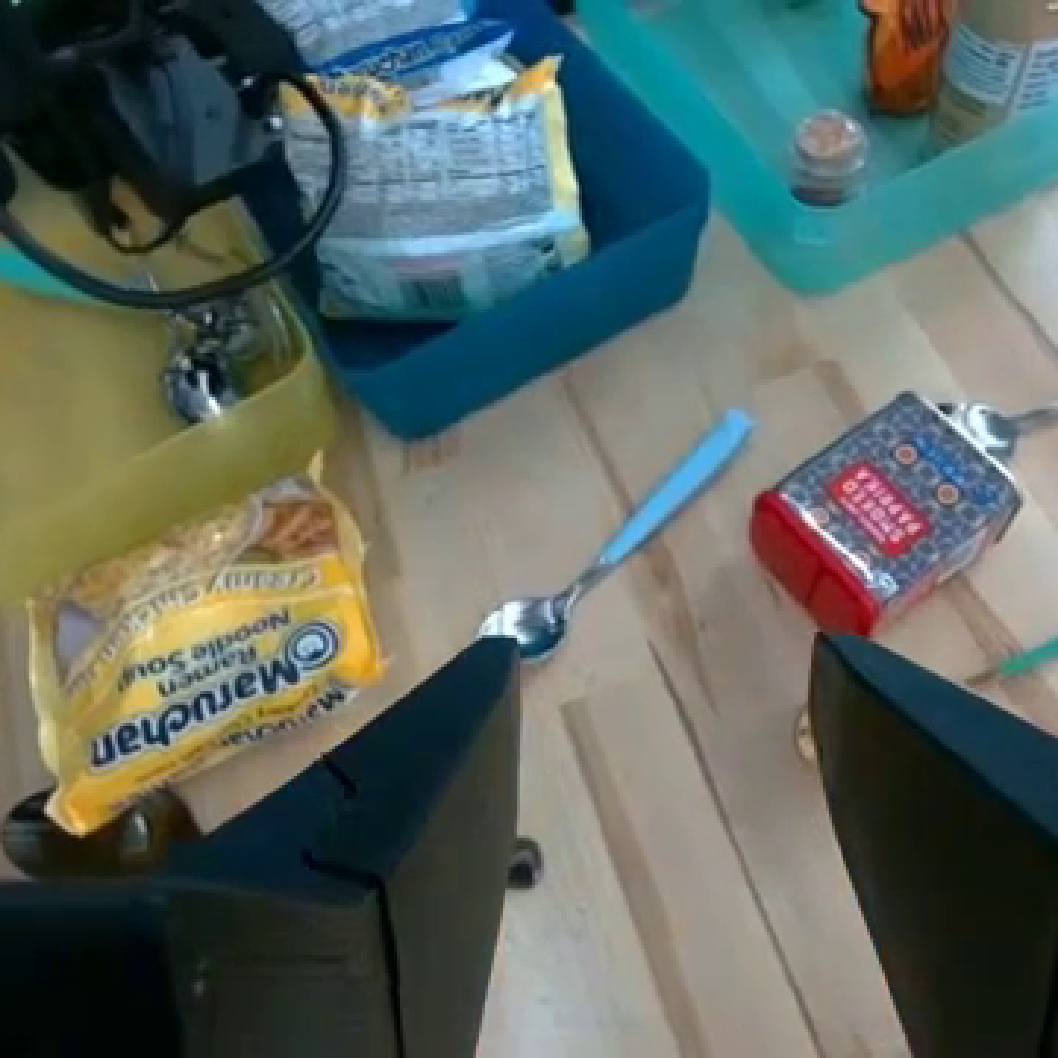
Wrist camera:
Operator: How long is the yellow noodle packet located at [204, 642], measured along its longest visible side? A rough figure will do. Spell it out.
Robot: thirteen centimetres
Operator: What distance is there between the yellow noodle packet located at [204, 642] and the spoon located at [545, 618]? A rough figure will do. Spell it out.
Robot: thirteen centimetres
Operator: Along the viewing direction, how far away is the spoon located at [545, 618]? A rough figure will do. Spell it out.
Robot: thirty-nine centimetres
